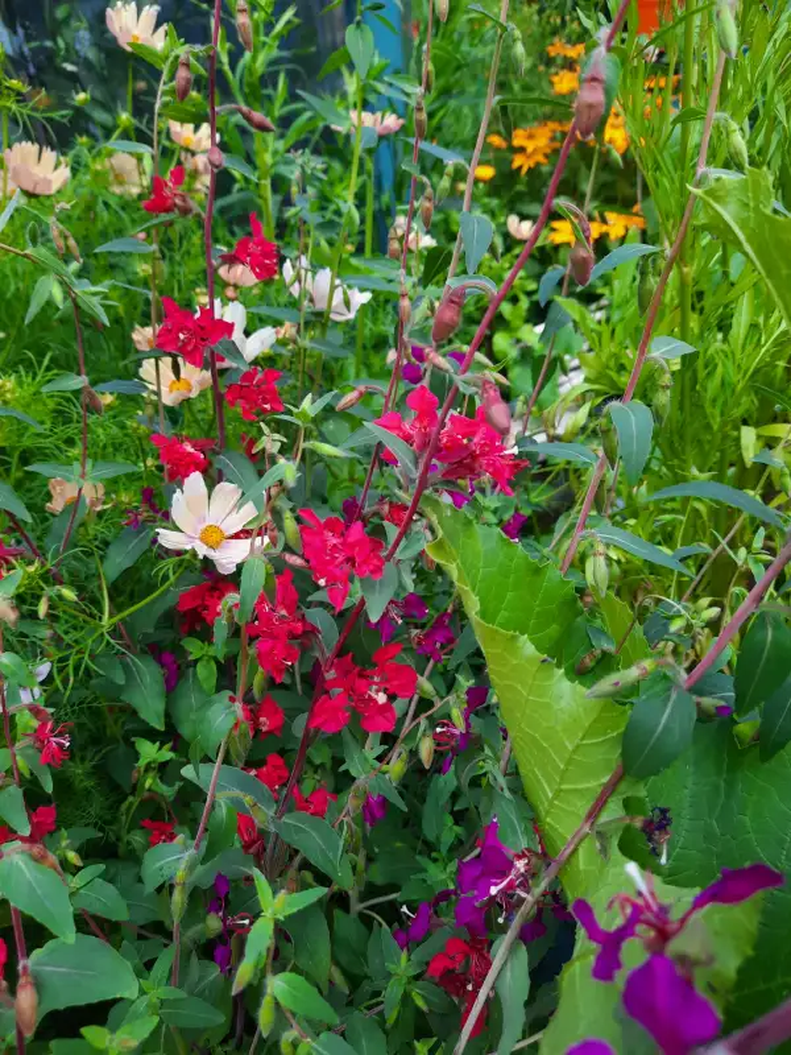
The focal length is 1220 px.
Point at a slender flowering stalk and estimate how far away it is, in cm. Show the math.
Position in the image: (651, 309)
Edge pixels: (564, 574), (727, 56)
Size in the image = √((727 - 564)² + (574 - 56)²) = 543 px
Physical size ≈ 18.9 cm
Depth = focal length · physical size / size in the image = 1220 · 18.9 / 543 = 42.5 cm
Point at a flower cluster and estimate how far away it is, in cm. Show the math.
Position in the image: (363, 693)
Edge pixels: (309, 723), (413, 667)
Size in the image = √((413 - 309)² + (723 - 667)²) = 118 px
Physical size ≈ 4.0 cm
Depth = focal length · physical size / size in the image = 1220 · 4.0 / 118 = 41.4 cm
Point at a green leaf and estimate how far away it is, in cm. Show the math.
Position in the image: (719, 497)
Edge pixels: (649, 495), (782, 518)
Size in the image = √((782 - 649)² + (518 - 495)²) = 135 px
Physical size ≈ 4.2 cm
Depth = focal length · physical size / size in the image = 1220 · 4.2 / 135 = 38.0 cm
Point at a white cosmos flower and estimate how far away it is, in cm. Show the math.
Position in the image: (210, 522)
Edge pixels: (175, 492), (247, 557)
Size in the image = √((247 - 175)² + (557 - 492)²) = 97 px
Physical size ≈ 3.9 cm
Depth = focal length · physical size / size in the image = 1220 · 3.9 / 97 = 49.1 cm
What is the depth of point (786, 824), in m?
0.402
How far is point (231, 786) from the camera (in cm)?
41.0
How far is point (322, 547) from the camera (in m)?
0.393
